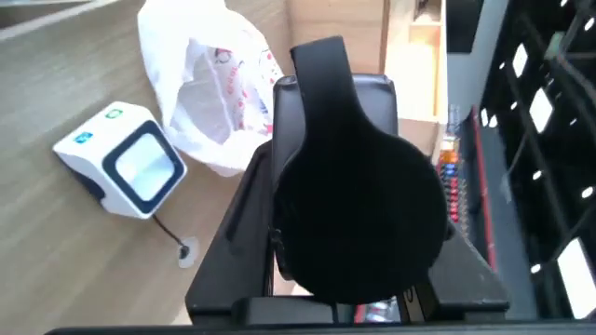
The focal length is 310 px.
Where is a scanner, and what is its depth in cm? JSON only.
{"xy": [126, 169], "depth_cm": 34.4}
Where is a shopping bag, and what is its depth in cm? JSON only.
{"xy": [216, 103], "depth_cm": 58.2}
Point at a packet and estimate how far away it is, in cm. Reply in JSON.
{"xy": [247, 88], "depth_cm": 53.3}
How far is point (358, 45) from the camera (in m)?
0.793
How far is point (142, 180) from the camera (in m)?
0.365
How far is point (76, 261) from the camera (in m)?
0.376
